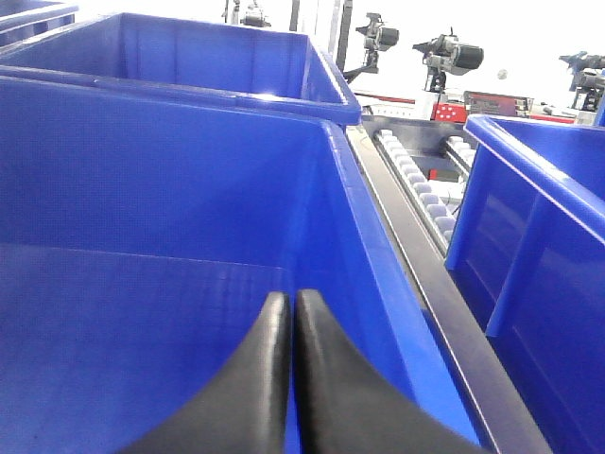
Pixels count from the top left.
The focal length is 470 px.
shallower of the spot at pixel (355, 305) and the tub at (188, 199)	the spot at pixel (355, 305)
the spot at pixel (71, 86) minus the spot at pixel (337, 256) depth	10 centimeters
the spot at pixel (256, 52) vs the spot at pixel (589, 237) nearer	the spot at pixel (589, 237)
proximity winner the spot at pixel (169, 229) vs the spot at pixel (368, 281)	the spot at pixel (368, 281)
